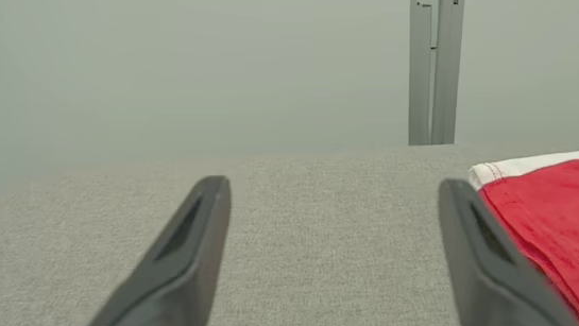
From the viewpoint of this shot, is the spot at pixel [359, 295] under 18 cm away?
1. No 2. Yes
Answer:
1
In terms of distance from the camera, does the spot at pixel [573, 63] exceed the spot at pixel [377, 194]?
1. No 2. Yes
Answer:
2
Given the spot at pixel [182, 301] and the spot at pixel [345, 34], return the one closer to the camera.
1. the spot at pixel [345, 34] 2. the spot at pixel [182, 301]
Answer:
2
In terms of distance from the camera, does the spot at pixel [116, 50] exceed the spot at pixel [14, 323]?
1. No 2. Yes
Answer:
2
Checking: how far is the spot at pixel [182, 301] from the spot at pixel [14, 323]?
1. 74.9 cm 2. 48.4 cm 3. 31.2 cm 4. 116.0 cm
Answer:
3
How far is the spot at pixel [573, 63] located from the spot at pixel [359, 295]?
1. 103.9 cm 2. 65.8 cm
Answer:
2
